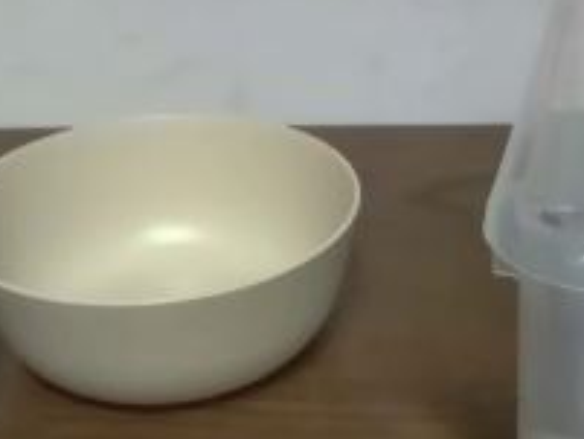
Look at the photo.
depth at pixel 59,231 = 439 mm
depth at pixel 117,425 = 362 mm
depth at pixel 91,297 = 436 mm
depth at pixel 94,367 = 347 mm
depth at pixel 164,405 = 372 mm
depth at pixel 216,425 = 360 mm
